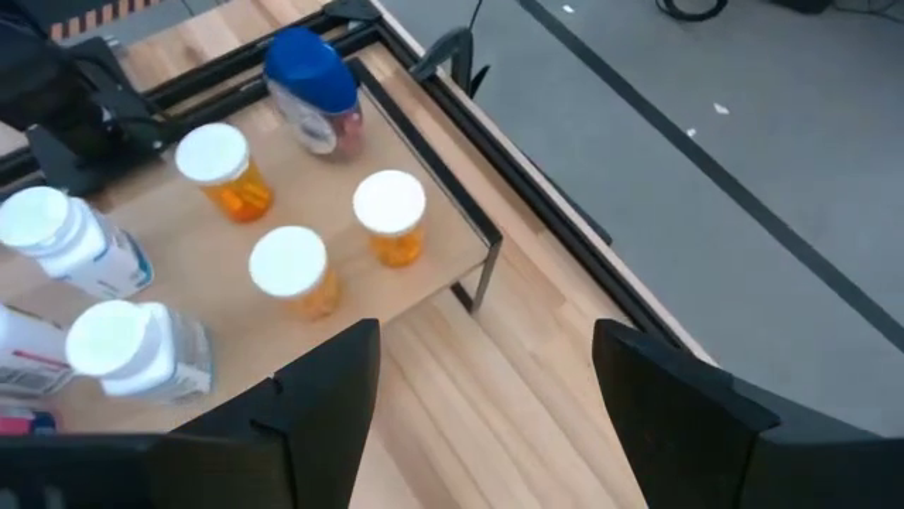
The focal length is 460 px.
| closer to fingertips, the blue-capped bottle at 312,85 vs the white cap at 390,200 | the white cap |
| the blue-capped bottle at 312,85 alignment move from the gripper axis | 0.100 m left and 0.057 m up |
